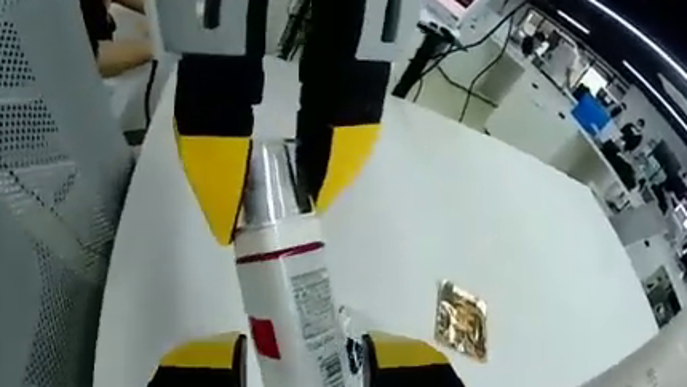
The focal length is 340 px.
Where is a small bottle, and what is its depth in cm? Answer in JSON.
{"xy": [299, 338], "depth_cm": 10.4}
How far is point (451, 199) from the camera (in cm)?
37.7
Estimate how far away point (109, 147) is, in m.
0.211
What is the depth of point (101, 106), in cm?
19.7
